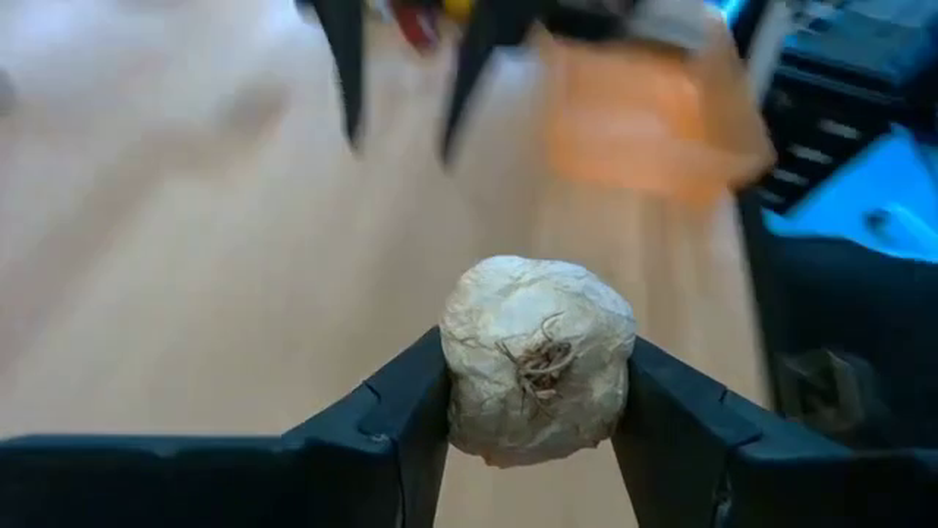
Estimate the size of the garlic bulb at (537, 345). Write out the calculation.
Real size ~ 3.9 cm
Edges: (537, 260), (537, 462)
Size in pixels = 462 - 260 = 202 px
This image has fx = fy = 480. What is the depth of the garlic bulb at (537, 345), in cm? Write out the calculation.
Distance = focal length * real size / size in pixels = 480 * 3.9 / 202 = 9.3 cm
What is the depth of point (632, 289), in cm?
37.8
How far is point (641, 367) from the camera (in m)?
0.083
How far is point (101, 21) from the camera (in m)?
0.407
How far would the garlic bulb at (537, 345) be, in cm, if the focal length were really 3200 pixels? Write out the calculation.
Distance = focal length * real size / size in pixels = 3200 * 3.9 / 202 = 61.8 cm
